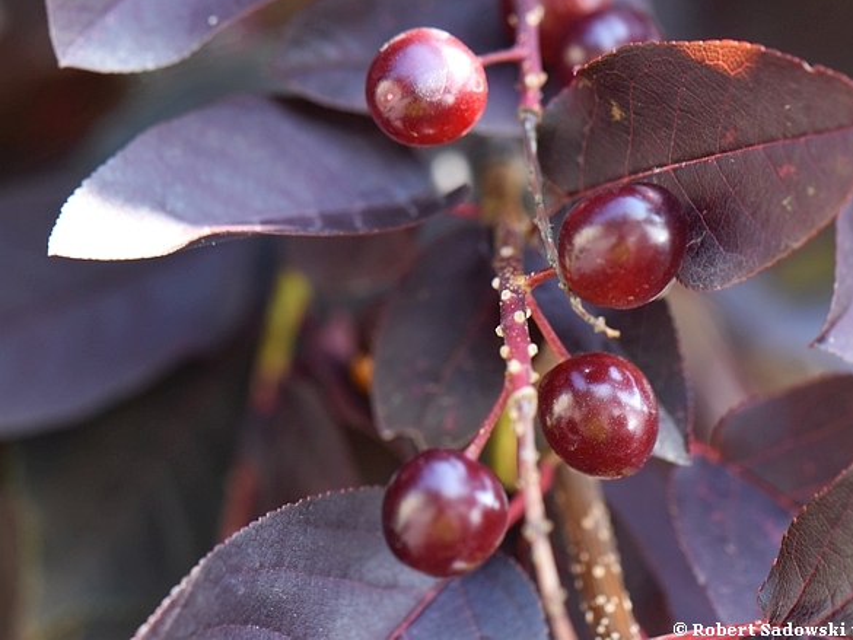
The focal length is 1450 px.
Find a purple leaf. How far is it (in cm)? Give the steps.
Location: (247, 181)
Edge pixels: (63, 207), (460, 187)
Span in the image = √((460 - 63)² + (207 - 187)²) = 398 px
Real span ≈ 3.1 cm
Distance = focal length · real span / span in the image = 1450 · 3.1 / 398 = 11.3 cm
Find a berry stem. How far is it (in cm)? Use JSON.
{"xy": [487, 424], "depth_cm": 9.8}
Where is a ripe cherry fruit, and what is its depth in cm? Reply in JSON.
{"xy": [443, 513], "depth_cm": 9.5}
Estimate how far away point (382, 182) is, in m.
0.123
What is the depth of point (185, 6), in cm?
12.0
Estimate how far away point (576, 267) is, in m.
0.096
